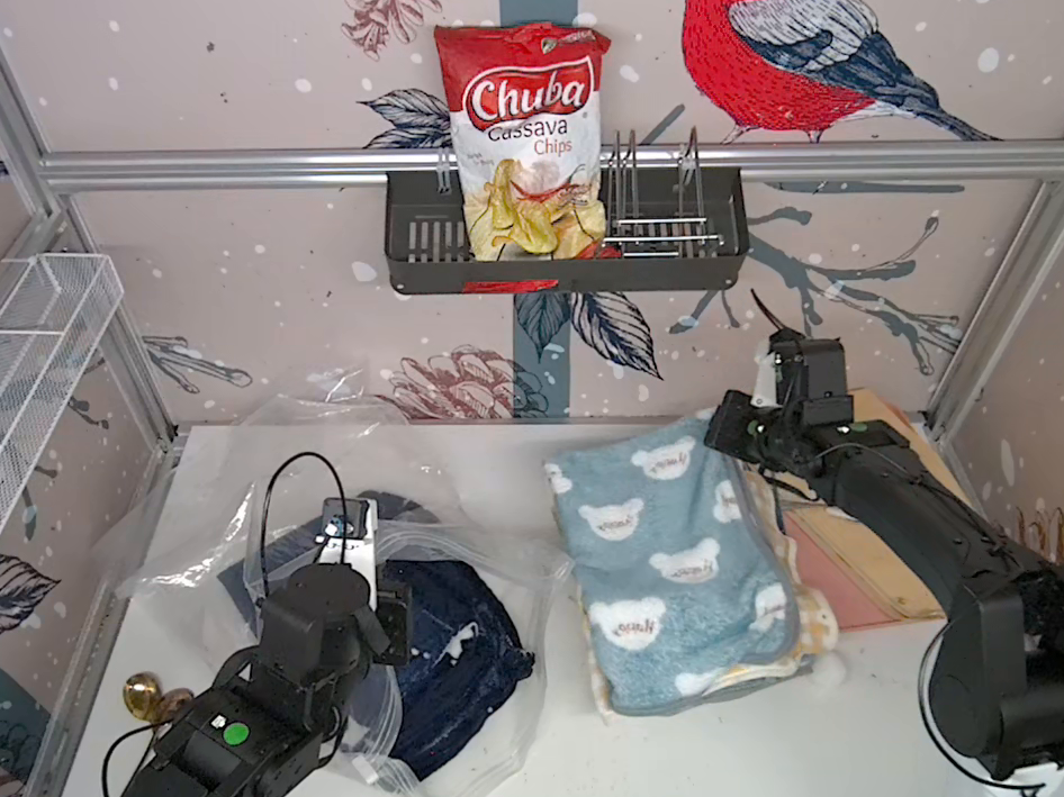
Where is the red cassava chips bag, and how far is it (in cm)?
(522, 97), 83.1 cm
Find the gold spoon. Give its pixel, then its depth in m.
(136, 690), 0.942 m
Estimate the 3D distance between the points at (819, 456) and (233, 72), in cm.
74.3
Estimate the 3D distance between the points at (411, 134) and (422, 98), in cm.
4.5
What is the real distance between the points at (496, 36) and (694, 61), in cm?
23.0
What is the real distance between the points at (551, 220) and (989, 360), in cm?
69.4
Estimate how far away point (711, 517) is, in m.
0.91
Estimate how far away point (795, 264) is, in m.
1.11
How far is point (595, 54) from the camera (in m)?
0.81
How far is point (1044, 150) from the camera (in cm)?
93.5
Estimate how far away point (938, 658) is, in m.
0.56
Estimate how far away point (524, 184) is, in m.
0.85
